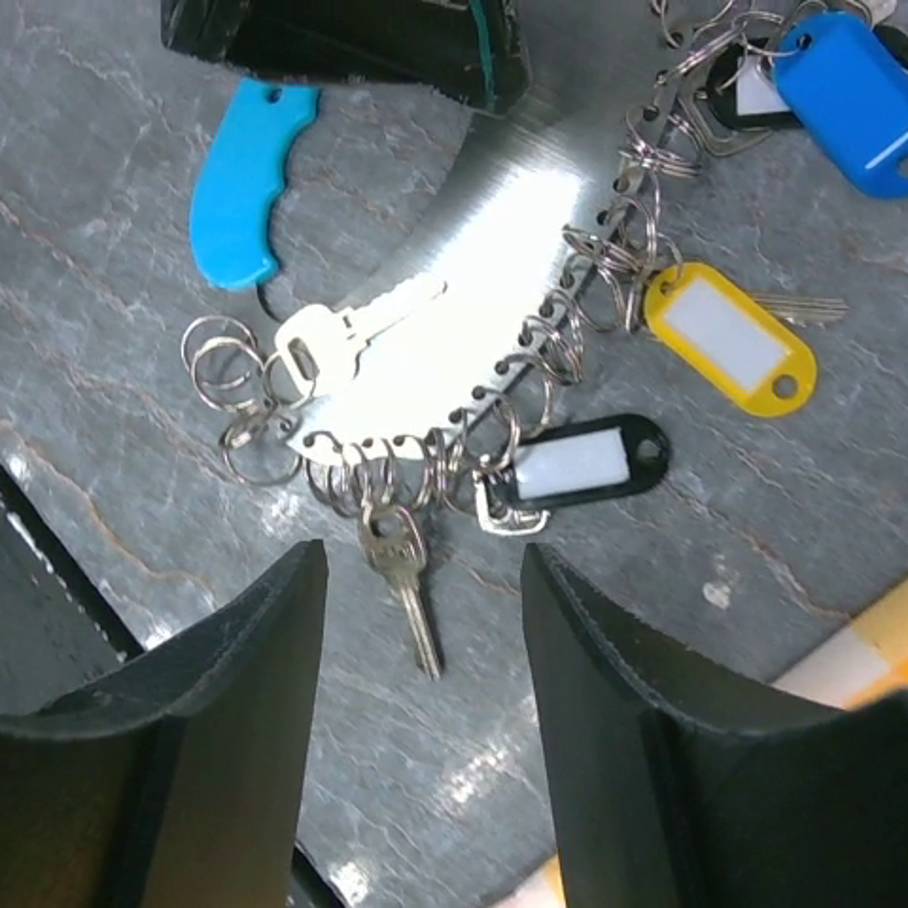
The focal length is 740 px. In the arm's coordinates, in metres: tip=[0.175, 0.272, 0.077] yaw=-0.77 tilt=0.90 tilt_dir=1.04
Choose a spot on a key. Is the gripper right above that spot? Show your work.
Key: pixel (396, 553)
Where the gripper would land: (490, 529)
Gap right in the image ≈ -0.028 m
Gap up in the image ≈ -0.008 m
Image right, in the arm's axes = (cos(yaw), sin(yaw)) = (cos(-0.77), sin(-0.77)) = (0.718, -0.696)
Image up, in the arm's axes = (-sin(yaw), cos(yaw)) = (0.696, 0.718)
Move = gap right × image right + gap up × image up = -0.028 × (0.718, -0.696) + (-0.008) × (0.696, 0.718) = (-0.026, 0.014) m
New position = tip + move = (0.175, 0.272) + (-0.026, 0.014) = (0.149, 0.286) m
Distance to move = √((-0.026)² + 0.014²) = 0.030 m
Lined up (within 0.02 m)? 0.030 ≥ 0.02, so no
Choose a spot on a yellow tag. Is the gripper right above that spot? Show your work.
Yellow tag: pixel (698, 313)
Where the gripper would land: (490, 529)
Gap right in the image ≈ 0.057 m
Gap up in the image ≈ 0.058 m
Image right, in the arm's axes = (cos(yaw), sin(yaw)) = (cos(-0.77), sin(-0.77)) = (0.718, -0.696)
Image up, in the arm's axes = (-sin(yaw), cos(yaw)) = (0.696, 0.718)
Move = gap right × image right + gap up × image up = 0.057 × (0.718, -0.696) + 0.058 × (0.696, 0.718) = (0.081, 0.002) m
New position = tip + move = (0.175, 0.272) + (0.081, 0.002) = (0.256, 0.274) m
Distance to move = √(0.081² + 0.002²) = 0.081 m
Lined up (within 0.02 m)? 0.081 ≥ 0.02, so no
